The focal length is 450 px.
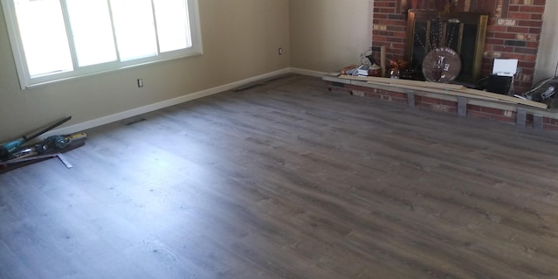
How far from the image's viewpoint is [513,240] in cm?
256

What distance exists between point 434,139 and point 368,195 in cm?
130

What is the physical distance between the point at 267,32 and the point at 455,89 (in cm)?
281

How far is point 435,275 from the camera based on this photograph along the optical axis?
2303 millimetres

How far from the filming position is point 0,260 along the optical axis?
8.46ft

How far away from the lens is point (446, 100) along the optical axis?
4713 mm

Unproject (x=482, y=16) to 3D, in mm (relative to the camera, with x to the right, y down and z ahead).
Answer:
(2109, -1276, 4648)

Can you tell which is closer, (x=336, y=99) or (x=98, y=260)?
(x=98, y=260)

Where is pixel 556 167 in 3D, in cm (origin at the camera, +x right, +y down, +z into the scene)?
(212, 21, 343)

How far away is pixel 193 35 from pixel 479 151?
3.47m

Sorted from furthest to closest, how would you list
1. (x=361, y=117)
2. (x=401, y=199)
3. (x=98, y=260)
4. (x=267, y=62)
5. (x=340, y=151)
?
(x=267, y=62) → (x=361, y=117) → (x=340, y=151) → (x=401, y=199) → (x=98, y=260)

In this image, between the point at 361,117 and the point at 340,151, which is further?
the point at 361,117

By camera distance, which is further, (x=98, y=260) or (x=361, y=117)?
(x=361, y=117)

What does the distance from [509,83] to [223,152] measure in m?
2.90

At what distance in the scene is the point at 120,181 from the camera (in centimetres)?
349

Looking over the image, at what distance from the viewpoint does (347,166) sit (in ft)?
11.7

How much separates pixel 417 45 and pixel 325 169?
2.53 meters

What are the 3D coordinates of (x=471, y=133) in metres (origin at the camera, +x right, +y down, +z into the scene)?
(1.79, -0.06, 4.17)

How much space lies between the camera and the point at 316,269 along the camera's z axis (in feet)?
7.77

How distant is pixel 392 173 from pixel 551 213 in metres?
1.06

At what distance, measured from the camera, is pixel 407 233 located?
2.67 metres

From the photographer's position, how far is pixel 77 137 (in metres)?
4.28

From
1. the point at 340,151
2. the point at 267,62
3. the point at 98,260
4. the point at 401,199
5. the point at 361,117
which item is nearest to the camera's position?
the point at 98,260
